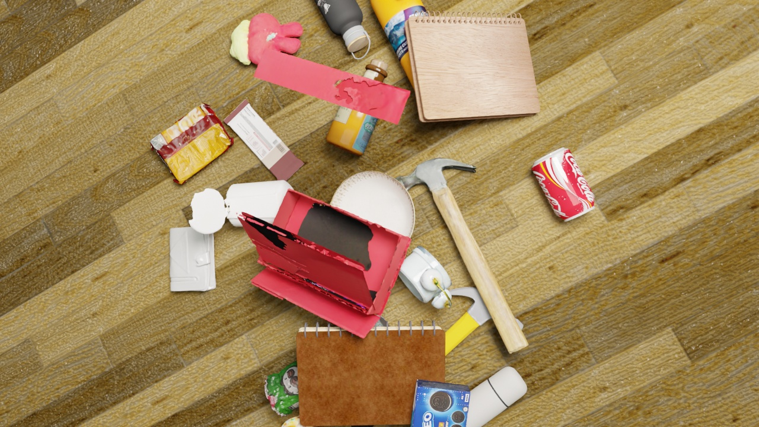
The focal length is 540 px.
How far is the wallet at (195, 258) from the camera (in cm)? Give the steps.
Endpoints: (190, 227), (190, 291)
True span ~ 11.2 cm
Apparent span = 291 - 227 = 64 px
Distance from the camera = focal length * true span / apparent span = 540 * 11.2 / 64 = 94.5 cm
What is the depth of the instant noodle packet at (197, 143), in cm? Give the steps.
Endpoints: (165, 162), (221, 121)
True span ~ 12.3 cm
Apparent span = sqrt((221 - 165)**2 + (162 - 121)**2) = 69 px
Distance from the camera = focal length * true span / apparent span = 540 * 12.3 / 69 = 96.3 cm
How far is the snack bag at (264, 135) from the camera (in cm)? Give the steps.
Endpoints: (234, 109), (293, 174)
True span ~ 15.3 cm
Apparent span = sqrt((293 - 234)**2 + (174 - 109)**2) = 88 px
Distance from the camera = focal length * true span / apparent span = 540 * 15.3 / 88 = 93.9 cm
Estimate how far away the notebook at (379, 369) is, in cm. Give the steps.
Endpoints: (298, 375), (445, 375)
True span ~ 22.7 cm
Apparent span = 445 - 298 = 147 px
Distance from the camera = focal length * true span / apparent span = 540 * 22.7 / 147 = 83.4 cm
